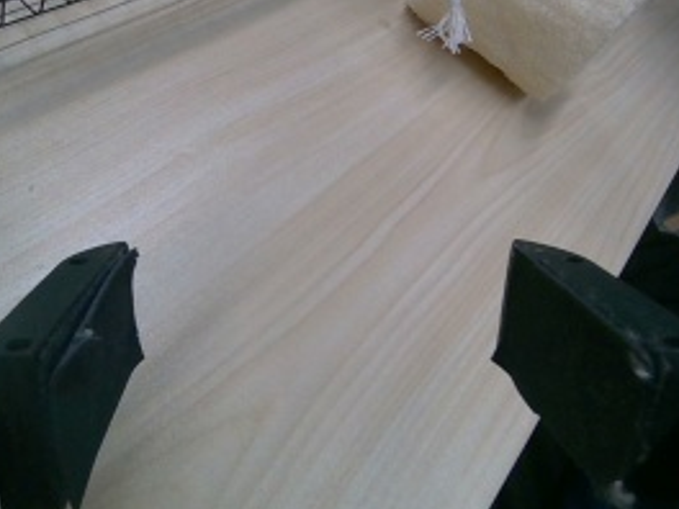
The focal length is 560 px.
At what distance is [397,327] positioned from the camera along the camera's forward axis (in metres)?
0.19

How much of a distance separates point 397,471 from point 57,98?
154 mm

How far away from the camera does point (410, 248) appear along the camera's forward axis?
207 mm

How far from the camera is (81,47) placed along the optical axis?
0.17m

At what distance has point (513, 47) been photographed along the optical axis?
251mm

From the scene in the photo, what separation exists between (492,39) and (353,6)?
63 millimetres

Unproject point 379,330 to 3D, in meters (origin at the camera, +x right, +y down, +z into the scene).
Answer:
(0.012, 0.025, 0.187)

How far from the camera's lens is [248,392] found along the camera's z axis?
157 mm

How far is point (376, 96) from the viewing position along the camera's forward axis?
9.16 inches

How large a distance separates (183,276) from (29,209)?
0.05 meters

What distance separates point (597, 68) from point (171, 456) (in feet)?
1.01

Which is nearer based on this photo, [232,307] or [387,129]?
[232,307]

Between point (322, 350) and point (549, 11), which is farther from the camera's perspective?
point (549, 11)

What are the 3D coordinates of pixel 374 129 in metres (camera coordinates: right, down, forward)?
(0.013, -0.050, 0.224)

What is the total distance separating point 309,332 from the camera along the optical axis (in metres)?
0.17

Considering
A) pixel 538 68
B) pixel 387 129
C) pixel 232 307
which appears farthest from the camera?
pixel 538 68

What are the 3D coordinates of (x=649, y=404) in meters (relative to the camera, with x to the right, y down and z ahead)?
(0.037, 0.018, 0.073)

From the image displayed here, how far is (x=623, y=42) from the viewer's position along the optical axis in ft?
1.17

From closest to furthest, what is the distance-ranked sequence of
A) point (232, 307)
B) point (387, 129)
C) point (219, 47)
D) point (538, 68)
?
point (232, 307)
point (219, 47)
point (387, 129)
point (538, 68)

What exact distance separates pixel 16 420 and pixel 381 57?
8.59 inches

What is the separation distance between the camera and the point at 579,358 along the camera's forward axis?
0.277ft

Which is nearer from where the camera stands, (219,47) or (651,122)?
(219,47)

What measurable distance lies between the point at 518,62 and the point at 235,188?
0.487 ft
